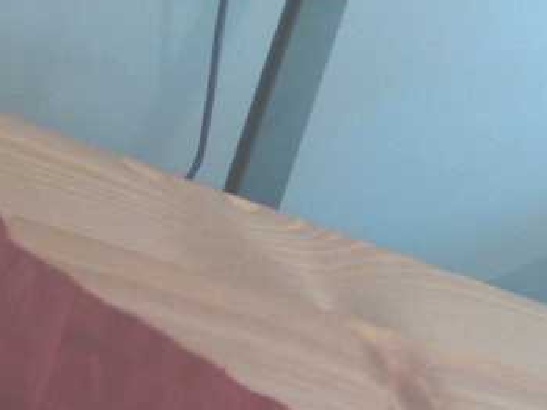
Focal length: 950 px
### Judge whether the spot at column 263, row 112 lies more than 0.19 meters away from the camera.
Yes

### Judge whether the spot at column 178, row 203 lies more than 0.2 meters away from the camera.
Yes

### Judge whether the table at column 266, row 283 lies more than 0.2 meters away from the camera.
Yes

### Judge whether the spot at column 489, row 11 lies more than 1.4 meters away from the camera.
No

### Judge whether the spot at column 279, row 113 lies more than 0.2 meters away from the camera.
Yes

